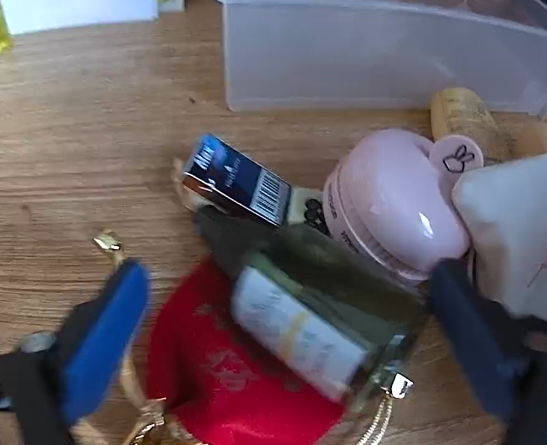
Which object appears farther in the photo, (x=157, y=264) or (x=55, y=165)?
(x=55, y=165)

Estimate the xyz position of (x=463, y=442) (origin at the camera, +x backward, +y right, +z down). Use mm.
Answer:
(-116, 71, 89)

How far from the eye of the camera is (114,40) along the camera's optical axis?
0.818ft

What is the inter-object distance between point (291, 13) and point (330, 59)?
0.038 metres

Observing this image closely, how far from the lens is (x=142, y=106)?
0.208 meters

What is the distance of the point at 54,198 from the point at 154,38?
0.510ft

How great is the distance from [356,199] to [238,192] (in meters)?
0.051

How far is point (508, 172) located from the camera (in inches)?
4.36

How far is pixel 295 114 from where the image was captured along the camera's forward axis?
21.4cm

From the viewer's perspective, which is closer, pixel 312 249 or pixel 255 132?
pixel 312 249

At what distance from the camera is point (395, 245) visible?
0.128 m

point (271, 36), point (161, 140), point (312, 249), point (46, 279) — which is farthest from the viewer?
point (161, 140)

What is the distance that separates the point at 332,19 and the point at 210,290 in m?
0.135

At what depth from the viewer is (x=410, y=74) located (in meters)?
0.201

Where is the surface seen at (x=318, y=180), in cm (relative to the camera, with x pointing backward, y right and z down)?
(-18.7, 2.3, -2.1)

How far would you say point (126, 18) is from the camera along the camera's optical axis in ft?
0.870

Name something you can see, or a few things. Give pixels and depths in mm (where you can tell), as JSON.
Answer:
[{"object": "dark blue box", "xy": [234, 181], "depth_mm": 158}, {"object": "pink round case", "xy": [388, 204], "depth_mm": 126}, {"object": "dark green glass bottle", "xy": [320, 310]}, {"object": "bin", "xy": [388, 51], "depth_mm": 184}, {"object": "red drawstring bag", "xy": [240, 403], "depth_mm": 105}]

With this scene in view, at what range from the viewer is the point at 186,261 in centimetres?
15.5
